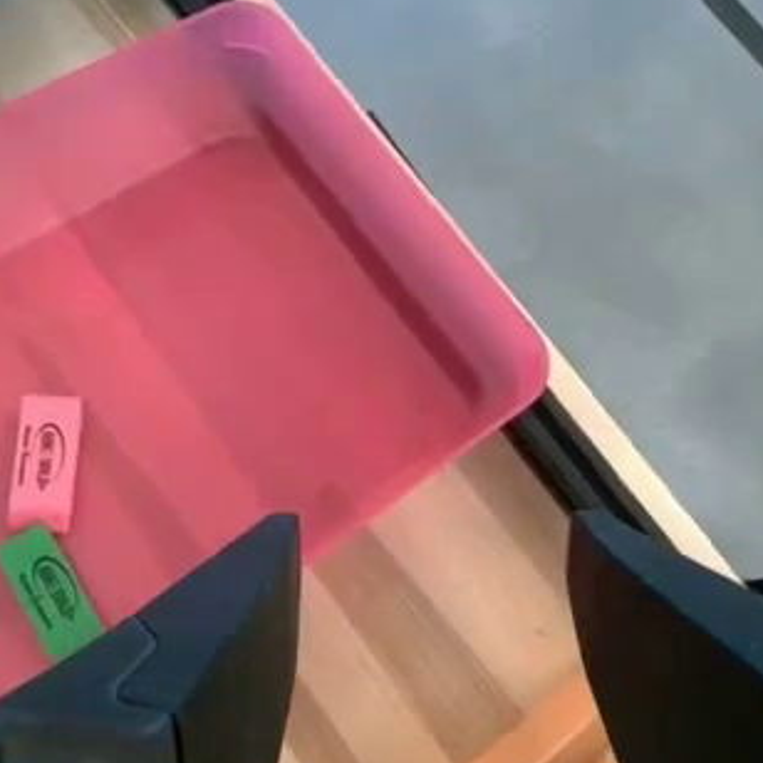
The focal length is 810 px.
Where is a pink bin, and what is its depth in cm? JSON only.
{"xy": [164, 246], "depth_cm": 33.5}
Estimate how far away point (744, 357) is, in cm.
137.8
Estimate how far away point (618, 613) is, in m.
0.09
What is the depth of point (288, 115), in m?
0.33
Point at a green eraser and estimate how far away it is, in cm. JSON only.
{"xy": [38, 568], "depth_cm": 28.3}
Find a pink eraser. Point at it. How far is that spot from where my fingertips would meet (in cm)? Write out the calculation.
Where the fingertips would meet: at (447, 545), depth ≈ 10.9 cm
Pink eraser: at (48, 414), depth ≈ 29.9 cm
Ahead = object depth − fingertip depth = 29.9 − 10.9 = 19.0 cm
Right of the fingertips ≈ -13.1 cm
Down from the fingertips ≈ -1.6 cm
Distance = √(ahead² + right² + down²) = √(19.0² + (-13.1)² + (-1.6)²) = 23.1 cm
